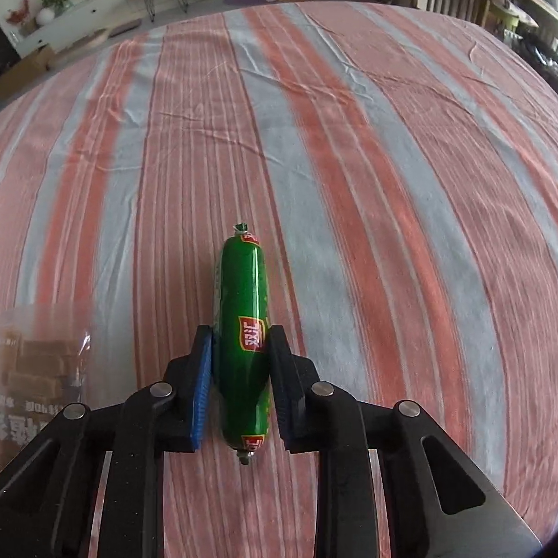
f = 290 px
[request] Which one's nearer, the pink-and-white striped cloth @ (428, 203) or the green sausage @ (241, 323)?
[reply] The green sausage
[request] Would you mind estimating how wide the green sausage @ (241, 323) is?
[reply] Approximately 19 millimetres
